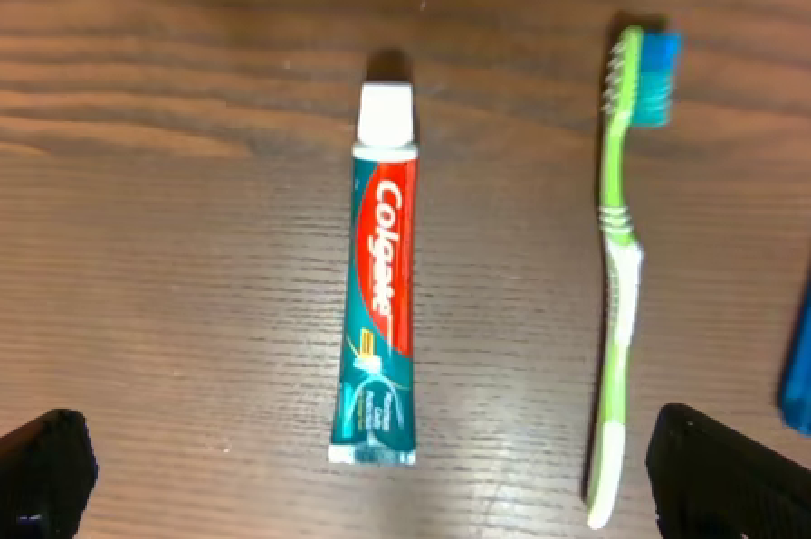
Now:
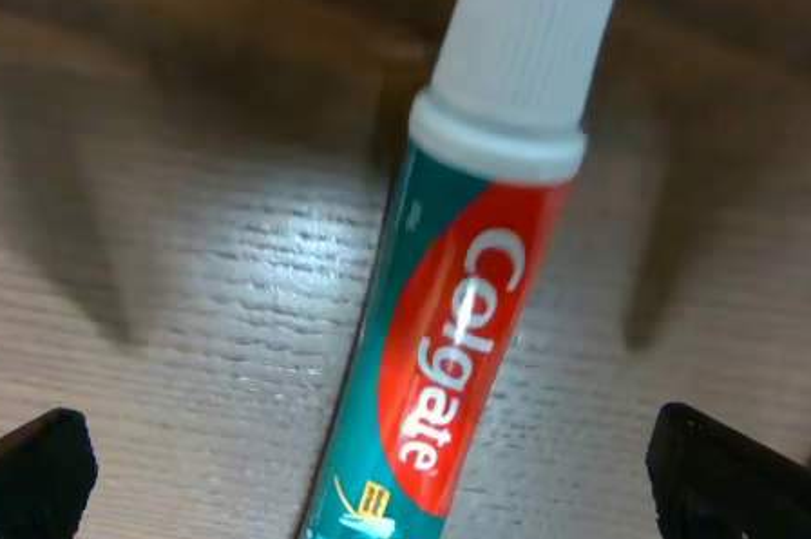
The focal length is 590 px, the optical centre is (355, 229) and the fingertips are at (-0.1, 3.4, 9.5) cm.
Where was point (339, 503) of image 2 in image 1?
[351, 352]
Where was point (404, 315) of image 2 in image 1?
[361, 229]
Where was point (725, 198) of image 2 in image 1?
[494, 172]
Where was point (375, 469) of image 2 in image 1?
[363, 319]
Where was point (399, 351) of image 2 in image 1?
[362, 247]
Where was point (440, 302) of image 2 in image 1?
[372, 218]
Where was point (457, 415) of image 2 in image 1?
[392, 276]
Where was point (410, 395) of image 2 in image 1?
[370, 269]
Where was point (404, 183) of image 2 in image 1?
[352, 173]
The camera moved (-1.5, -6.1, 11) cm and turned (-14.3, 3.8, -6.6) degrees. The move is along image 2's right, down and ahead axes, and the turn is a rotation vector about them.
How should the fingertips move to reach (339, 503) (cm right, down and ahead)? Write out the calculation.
In image 1: (351, 352)
Lens distortion: small
Corrected for the turn = (351, 352) rotated by (14.3, -3.8, 6.6) degrees = (307, 200)
Disparity in y = 200 − 503 = -303 px
Pixels from centre = 200 − 229 = -29 px
Depth = (focal length × move down − pixels from centre × move ahead) / disparity = (590 × (-6.1) − (-29) × 11) / (-303) = (-3599 − (-319)) / (-303) = -3280 / (-303) = 10.8 cm
Right of the camera = (x − centre x) × depth / focal length = (339 − 355) × 10.8 / 590 = -0.3 cm
Down from the camera = (y − centre y) × depth / focal length = (503 − 229) × 10.8 / 590 = 5.0 cm
From the fingertips = (right, down, depth) − fingertips = (-0.3, 5.0, 10.8) − (-0.1, 3.4, 9.5) = (-0.2, 1.6, 1.3) cm
Between the fingers? no
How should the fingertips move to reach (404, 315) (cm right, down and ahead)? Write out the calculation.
In image 1: (361, 229)
Lens distortion: small
Corrected for the turn = (361, 229) rotated by (14.3, -3.8, 6.6) degrees = (330, 77)
Disparity in y = 77 − 315 = -238 px
Pixels from centre = 77 − 229 = -152 px
Depth = (focal length × move down − pixels from centre × move ahead) / disparity = (590 × (-6.1) − (-152) × 11) / (-238) = (-3599 − (-1672)) / (-238) = -1927 / (-238) = 8.1 cm
Right of the camera = (x − centre x) × depth / focal length = (404 − 355) × 8.1 / 590 = 0.7 cm
Down from the camera = (y − centre y) × depth / focal length = (315 − 229) × 8.1 / 590 = 1.2 cm
From the fingertips = (right, down, depth) − fingertips = (0.7, 1.2, 8.1) − (-0.1, 3.4, 9.5) = (0.8, -2.2, -1.4) cm
Between the fingers? no
